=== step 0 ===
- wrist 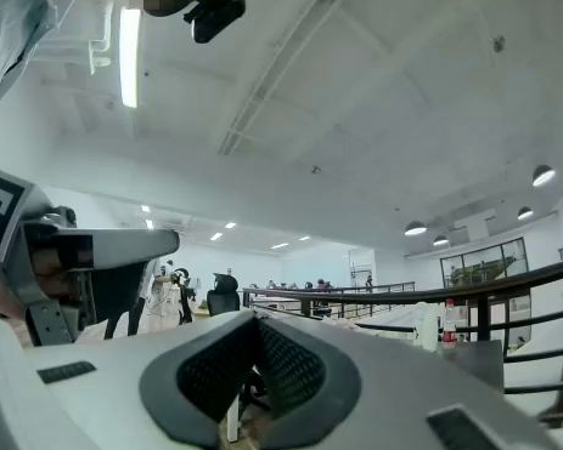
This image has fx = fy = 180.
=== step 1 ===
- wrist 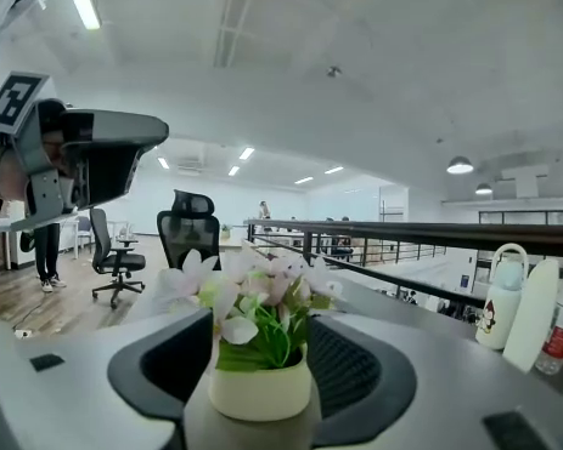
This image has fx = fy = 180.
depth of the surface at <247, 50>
Roughly 6.8ft from the viewpoint.
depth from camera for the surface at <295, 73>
The surface at <295, 73> sits about 8.5ft away.
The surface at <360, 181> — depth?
The depth is 19.8ft.
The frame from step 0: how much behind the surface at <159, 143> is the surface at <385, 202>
My estimate is 8.8ft.
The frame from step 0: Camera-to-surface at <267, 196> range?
It's 11.9ft away.
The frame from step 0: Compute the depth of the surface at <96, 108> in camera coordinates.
The camera is 5.6ft from the surface at <96, 108>.
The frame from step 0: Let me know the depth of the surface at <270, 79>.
6.4ft.
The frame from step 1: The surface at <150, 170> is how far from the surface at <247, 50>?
They're about 16.6ft apart.
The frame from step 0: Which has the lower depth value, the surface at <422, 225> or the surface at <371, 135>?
That's the surface at <371, 135>.
